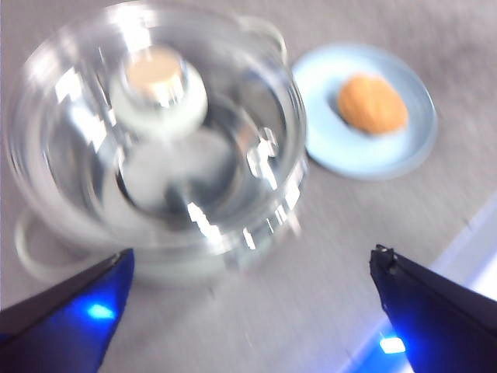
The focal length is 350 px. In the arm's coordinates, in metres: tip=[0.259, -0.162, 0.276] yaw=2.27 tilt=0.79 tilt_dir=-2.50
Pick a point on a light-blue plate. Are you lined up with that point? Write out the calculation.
Light-blue plate: at (352, 153)
Going straight down, the gripper lands at: (242, 317)
Error right in the image ~ 0.140 m
Error up in the image ~ 0.196 m
Image right, in the arm's axes = (cos(yaw), sin(yaw)) = (cos(2.27), sin(2.27)) = (-0.644, 0.765)
Image up, in the arm's axes = (-sin(yaw), cos(yaw)) = (-0.765, -0.644)
Move = error right * image right + error up * image up = 0.140 * (-0.644, 0.765) + 0.196 * (-0.765, -0.644) = (-0.240, -0.019) m
Target = tip + move = (0.259, -0.162) + (-0.240, -0.019) = (0.019, -0.181) m
Length of the move = sqrt((-0.240)**2 + (-0.019)**2) = 0.241 m
Lined up (within 0.02 m)? 0.241 >= 0.02, so no
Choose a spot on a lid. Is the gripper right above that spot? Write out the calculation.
Lid: at (156, 130)
Going straight down, the gripper lands at: (242, 317)
Error right in the image ~ -0.068 m
Error up in the image ~ 0.118 m
Image right, in the arm's axes = (cos(yaw), sin(yaw)) = (cos(2.27), sin(2.27)) = (-0.644, 0.765)
Image up, in the arm's axes = (-sin(yaw), cos(yaw)) = (-0.765, -0.644)
Move = error right * image right + error up * image up = -0.068 * (-0.644, 0.765) + 0.118 * (-0.765, -0.644) = (-0.046, -0.128) m
Target = tip + move = (0.259, -0.162) + (-0.046, -0.128) = (0.213, -0.290) m
Length of the move = sqrt((-0.046)**2 + (-0.128)**2) = 0.136 m
Lined up (within 0.02 m)? 0.136 >= 0.02, so no
